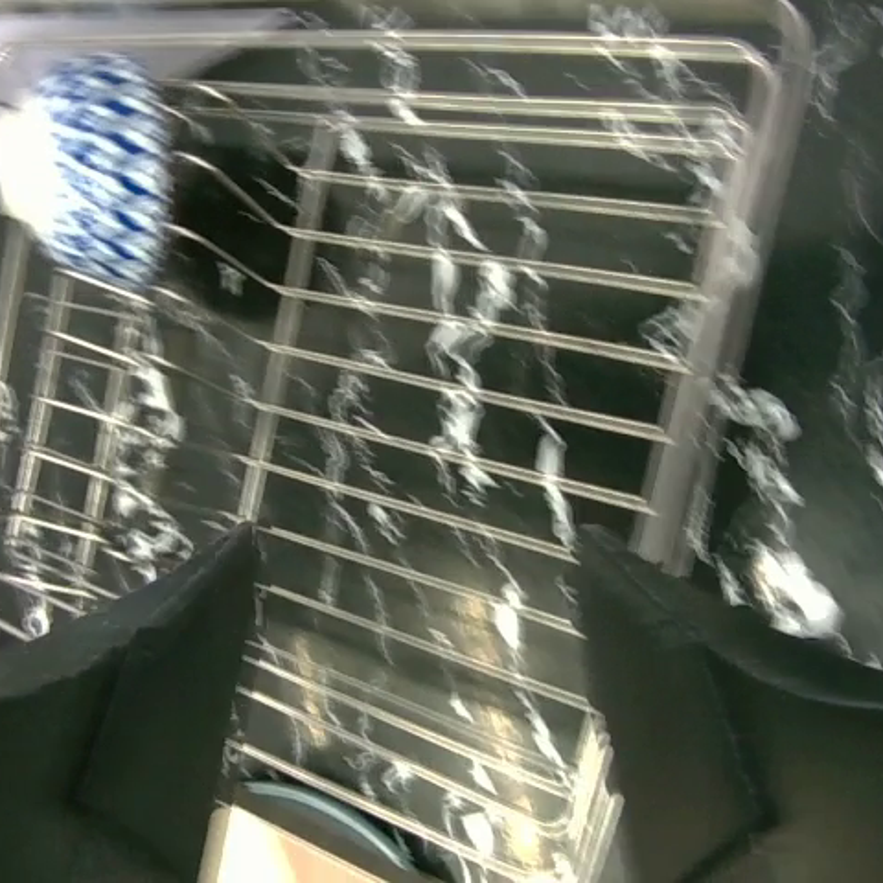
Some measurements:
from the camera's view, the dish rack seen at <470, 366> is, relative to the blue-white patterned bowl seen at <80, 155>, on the right.
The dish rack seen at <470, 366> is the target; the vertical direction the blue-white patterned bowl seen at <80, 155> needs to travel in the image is down.
